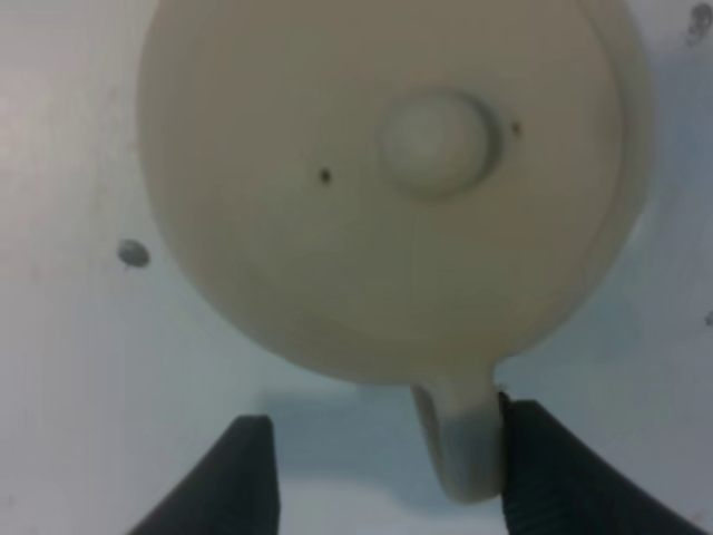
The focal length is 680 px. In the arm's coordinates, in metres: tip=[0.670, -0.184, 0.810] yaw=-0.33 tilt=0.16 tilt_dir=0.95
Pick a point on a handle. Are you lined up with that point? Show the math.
Handle: at (461, 467)
Going straight down, the gripper lands at: (353, 341)
Error right in the picture ≈ 0.017 m
Error up in the picture ≈ -0.008 m
Picture right, in the arm's axes = (cos(yaw), sin(yaw)) = (cos(-0.33), sin(-0.33)) = (0.946, -0.324)
Picture up, in the arm's axes = (-sin(yaw), cos(yaw)) = (0.324, 0.946)
Move = error right * picture right + error up * picture up = 0.017 * (0.946, -0.324) + (-0.008) * (0.324, 0.946) = (0.013, -0.013) m
New position = tip + move = (0.670, -0.184) + (0.013, -0.013) = (0.683, -0.197) m
Length of the move = sqrt(0.013^2 + (-0.013)^2) = 0.018 m
Lined up (within 0.02 m)? 0.018 < 0.02, so yes
